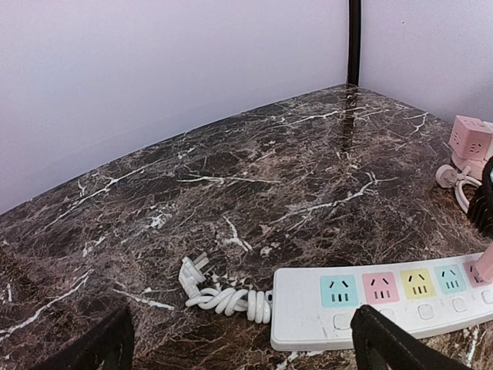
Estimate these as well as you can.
**Which would survive longer if the image were gradually cropped from the right: the white power strip or the plug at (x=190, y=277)?**
the plug

**To help a person at the camera spot the white power strip, should I tell them it's left or right of the plug?**
right

